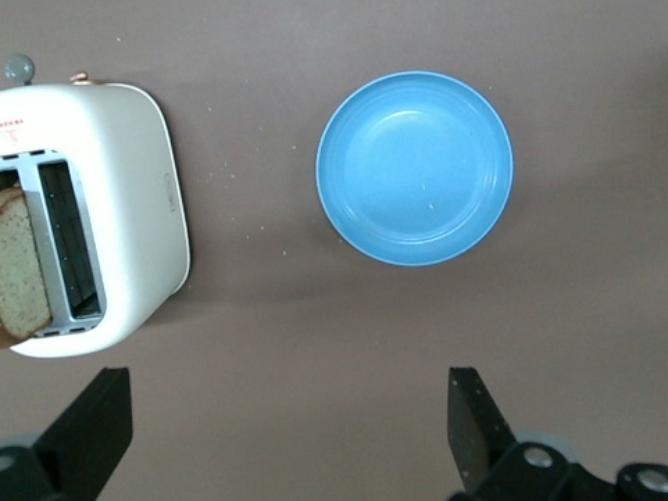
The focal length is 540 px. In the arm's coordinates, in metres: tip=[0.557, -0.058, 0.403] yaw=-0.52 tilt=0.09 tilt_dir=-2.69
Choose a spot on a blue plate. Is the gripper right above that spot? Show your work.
Blue plate: pixel (414, 167)
Spot straight below the gripper: (335, 172)
Offset right in the picture ~ 0.082 m
Offset up in the picture ~ 0.003 m
Picture right, in the arm's axes = (cos(yaw), sin(yaw)) = (cos(-0.52), sin(-0.52)) = (0.868, -0.497)
Picture up, in the arm's axes = (-sin(yaw), cos(yaw)) = (0.497, 0.868)
Move = offset right * picture right + offset up * picture up = 0.082 * (0.868, -0.497) + 0.003 * (0.497, 0.868) = (0.073, -0.038) m
Target = tip + move = (0.557, -0.058) + (0.073, -0.038) = (0.630, -0.096) m
Length of the move = sqrt(0.073**2 + (-0.038)**2) = 0.082 m
Lined up (within 0.02 m)? 0.082 >= 0.02, so no
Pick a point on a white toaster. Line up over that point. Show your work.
White toaster: pixel (132, 156)
Spot straight below the gripper: (335, 172)
Offset right in the picture ~ -0.172 m
Offset up in the picture ~ 0.032 m
Picture right, in the arm's axes = (cos(yaw), sin(yaw)) = (cos(-0.52), sin(-0.52)) = (0.868, -0.497)
Picture up, in the arm's axes = (-sin(yaw), cos(yaw)) = (0.497, 0.868)
Move = offset right * picture right + offset up * picture up = -0.172 * (0.868, -0.497) + 0.032 * (0.497, 0.868) = (-0.133, 0.113) m
Target = tip + move = (0.557, -0.058) + (-0.133, 0.113) = (0.424, 0.055) m
Length of the move = sqrt((-0.133)**2 + 0.113**2) = 0.175 m
Lined up to begin with (within 0.02 m)? 0.175 >= 0.02, so no
